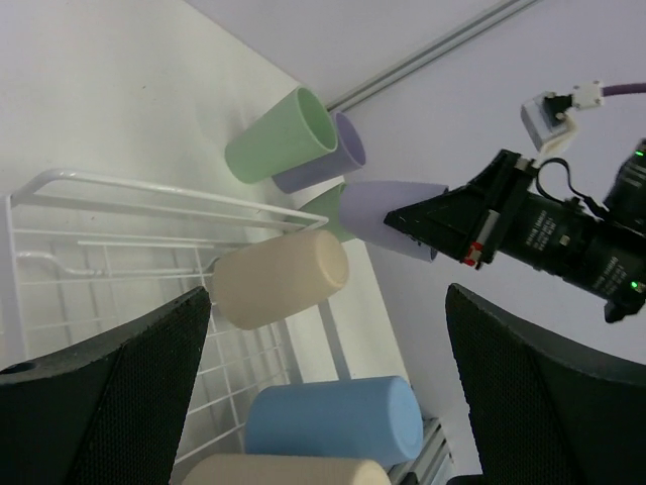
Tell me which way, left or right, the TCP should go for the green cup at (295, 133).
=> Left.
What depth does the camera see the blue cup at (359, 418) at? A rough figure will do.
=> 285 millimetres.
The purple cup at (346, 159): still ahead of the fingertips after they advance 580 millimetres in the direction they face? (Y/N)
=> N.
Based on this wrist cam shot, is the purple cup at (346, 159) left of where the TCP is now? (Y/N)
=> N.
how far till the fingertips are even with the green cup at (295, 133)
A rough figure will do.
=> 307 millimetres.
I need to line up with the blue cup at (359, 418). How far sideways? A rough figure will do.
=> 24 millimetres right.
